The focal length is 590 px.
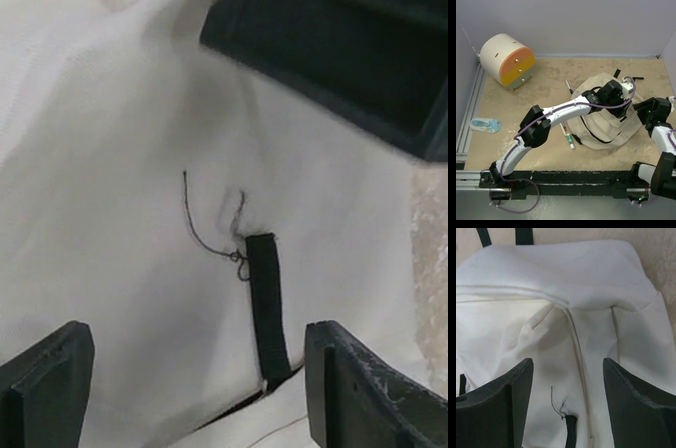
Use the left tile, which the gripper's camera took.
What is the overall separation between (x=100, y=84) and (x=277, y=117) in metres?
0.064

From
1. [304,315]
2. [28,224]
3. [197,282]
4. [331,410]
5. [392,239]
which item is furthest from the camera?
[392,239]

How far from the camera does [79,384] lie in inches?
5.15

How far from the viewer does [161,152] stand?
7.50 inches

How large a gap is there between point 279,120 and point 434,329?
13.6cm

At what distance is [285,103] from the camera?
212 millimetres

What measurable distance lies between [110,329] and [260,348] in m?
0.054

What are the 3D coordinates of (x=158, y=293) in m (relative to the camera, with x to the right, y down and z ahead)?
(-0.021, 0.022, 0.190)

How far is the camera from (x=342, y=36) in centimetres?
13.2

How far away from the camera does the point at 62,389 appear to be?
117mm

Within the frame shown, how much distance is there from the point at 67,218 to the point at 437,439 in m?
0.131

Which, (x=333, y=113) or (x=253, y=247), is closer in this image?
(x=333, y=113)

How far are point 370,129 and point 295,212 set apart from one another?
97mm

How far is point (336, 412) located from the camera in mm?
118

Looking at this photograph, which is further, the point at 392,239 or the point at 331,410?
the point at 392,239

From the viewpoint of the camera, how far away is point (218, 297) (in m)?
0.199

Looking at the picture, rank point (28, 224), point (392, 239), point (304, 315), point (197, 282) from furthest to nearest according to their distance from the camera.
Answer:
1. point (392, 239)
2. point (304, 315)
3. point (197, 282)
4. point (28, 224)

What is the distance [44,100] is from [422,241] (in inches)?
7.34

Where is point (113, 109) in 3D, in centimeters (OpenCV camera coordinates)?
(-3.4, -3.5, 18.1)

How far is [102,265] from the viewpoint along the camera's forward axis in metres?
0.183

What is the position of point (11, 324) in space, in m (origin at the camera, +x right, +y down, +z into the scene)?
(-0.062, 0.029, 0.172)

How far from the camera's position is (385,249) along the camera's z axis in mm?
250
